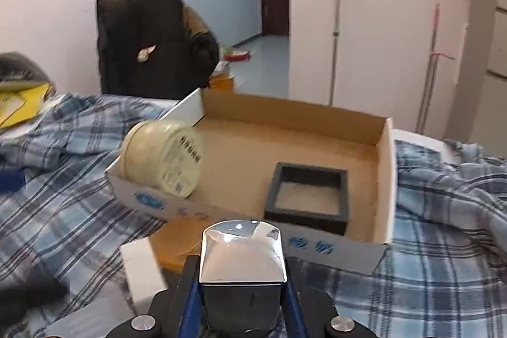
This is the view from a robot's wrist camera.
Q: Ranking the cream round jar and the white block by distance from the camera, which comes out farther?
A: the cream round jar
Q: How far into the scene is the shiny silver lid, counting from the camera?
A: 107 millimetres
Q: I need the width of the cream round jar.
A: 74 millimetres
